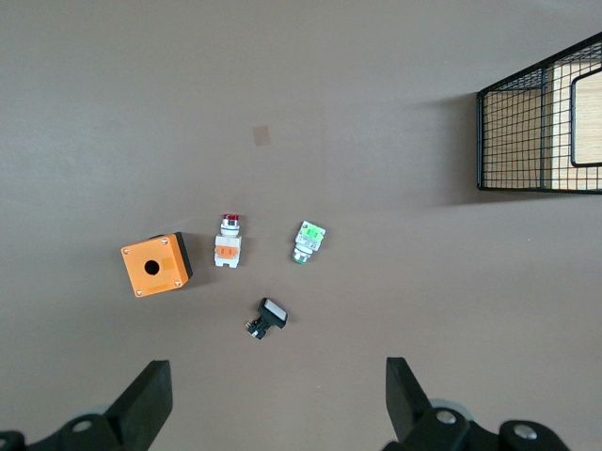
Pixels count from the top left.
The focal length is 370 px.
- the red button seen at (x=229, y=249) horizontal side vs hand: left
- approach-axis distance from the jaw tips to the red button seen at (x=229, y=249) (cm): 40
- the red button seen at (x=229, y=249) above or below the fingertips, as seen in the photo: above
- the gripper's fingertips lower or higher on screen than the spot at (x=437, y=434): higher
